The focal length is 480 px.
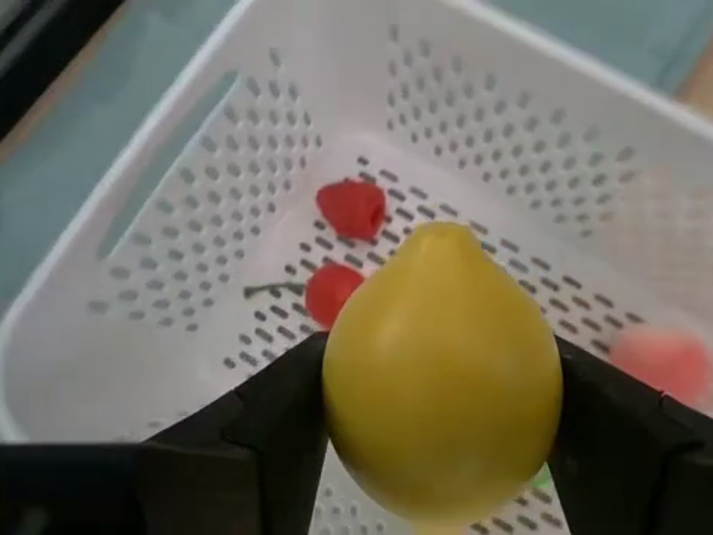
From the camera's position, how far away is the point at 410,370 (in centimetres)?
6.6

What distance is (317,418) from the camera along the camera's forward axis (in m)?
0.088

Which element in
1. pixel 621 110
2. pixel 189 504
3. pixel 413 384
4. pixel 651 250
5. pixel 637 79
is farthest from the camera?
pixel 637 79

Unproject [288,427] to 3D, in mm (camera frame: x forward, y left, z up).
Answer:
(73, 10, -24)

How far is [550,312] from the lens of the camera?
0.184m

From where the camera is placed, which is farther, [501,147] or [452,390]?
[501,147]

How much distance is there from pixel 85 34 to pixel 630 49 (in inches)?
9.61

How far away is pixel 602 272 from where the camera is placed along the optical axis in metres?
0.185

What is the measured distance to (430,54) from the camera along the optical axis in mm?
145

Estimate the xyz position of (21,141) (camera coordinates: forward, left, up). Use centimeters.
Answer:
(22.4, 14.9, 5.6)

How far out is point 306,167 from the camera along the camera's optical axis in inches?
7.79

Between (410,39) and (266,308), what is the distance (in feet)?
0.368

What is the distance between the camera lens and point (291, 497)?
76 mm

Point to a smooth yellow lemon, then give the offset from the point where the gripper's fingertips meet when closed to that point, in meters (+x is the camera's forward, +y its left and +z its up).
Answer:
[441,370], offset (-0.043, 0.006, 0.006)

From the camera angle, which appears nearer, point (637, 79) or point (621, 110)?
point (621, 110)

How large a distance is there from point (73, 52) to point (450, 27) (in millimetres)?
183

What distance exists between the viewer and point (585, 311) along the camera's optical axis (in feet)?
0.600

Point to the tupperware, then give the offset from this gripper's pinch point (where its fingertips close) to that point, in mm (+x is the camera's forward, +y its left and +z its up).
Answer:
[193,177], offset (34, 65, 46)

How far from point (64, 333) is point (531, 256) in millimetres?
159
